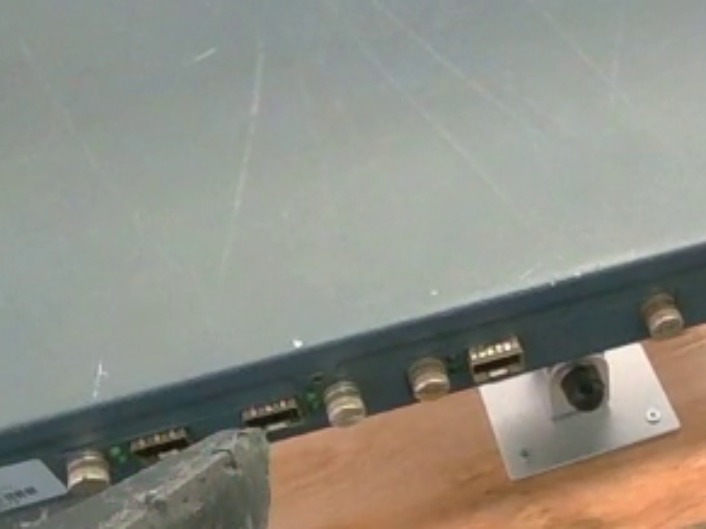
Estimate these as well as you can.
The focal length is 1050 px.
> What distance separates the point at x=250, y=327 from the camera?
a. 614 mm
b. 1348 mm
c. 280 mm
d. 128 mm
c
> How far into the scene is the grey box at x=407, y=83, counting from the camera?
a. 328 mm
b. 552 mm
a
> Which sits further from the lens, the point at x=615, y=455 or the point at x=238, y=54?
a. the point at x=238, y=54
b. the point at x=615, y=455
b
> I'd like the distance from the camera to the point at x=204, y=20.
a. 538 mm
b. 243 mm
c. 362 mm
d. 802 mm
c
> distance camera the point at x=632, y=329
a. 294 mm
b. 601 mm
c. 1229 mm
a
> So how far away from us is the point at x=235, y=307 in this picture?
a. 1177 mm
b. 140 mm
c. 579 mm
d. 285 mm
d
